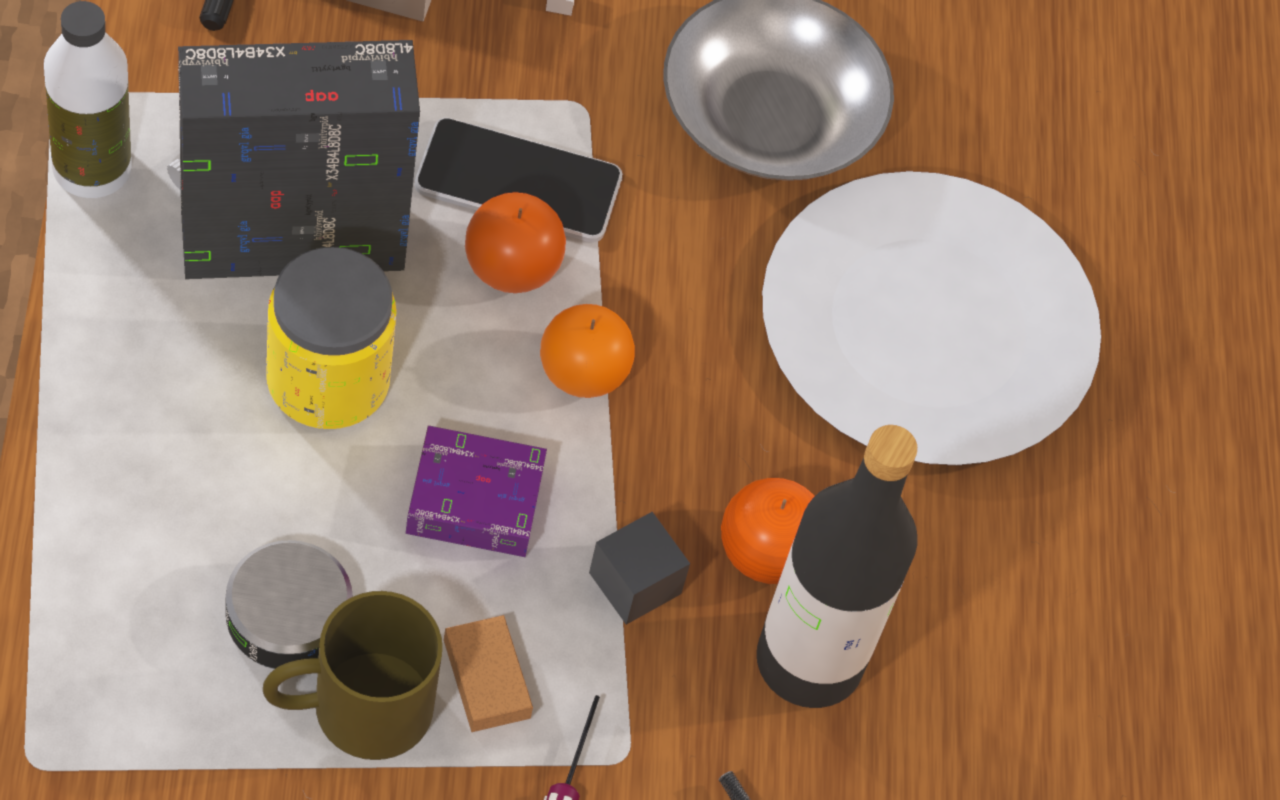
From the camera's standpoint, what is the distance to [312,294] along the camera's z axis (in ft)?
6.823

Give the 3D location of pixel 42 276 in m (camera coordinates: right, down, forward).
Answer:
(-0.429, -0.089, 2.195)

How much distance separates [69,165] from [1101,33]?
817mm

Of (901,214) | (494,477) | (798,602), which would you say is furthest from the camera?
(901,214)

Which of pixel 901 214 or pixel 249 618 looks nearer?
pixel 249 618

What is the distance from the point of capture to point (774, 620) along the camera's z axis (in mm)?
2045

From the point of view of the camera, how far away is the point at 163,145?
2263 millimetres

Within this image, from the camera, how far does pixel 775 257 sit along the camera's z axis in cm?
226.0

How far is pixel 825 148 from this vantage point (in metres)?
2.326

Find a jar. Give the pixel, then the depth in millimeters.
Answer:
[330, 338], 2064 millimeters

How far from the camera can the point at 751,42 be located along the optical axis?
2.362 meters

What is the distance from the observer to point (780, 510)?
6.866 feet

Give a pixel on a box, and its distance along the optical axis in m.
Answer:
[488,673], 2.057 m

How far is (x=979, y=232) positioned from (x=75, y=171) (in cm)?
67.1

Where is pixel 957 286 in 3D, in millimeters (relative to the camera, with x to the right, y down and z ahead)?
(237, -85, 2281)

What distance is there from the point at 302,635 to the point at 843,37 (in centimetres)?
66.0

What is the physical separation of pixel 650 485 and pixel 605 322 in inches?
4.73

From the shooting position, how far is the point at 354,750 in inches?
79.85
